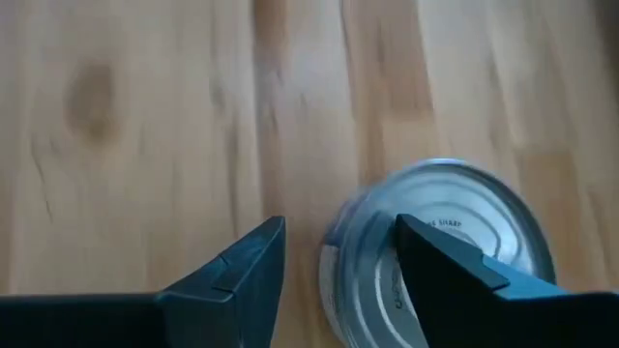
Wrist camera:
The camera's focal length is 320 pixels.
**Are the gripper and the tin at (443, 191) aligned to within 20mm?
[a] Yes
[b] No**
b

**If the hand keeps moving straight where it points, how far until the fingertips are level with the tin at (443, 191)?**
0.012m

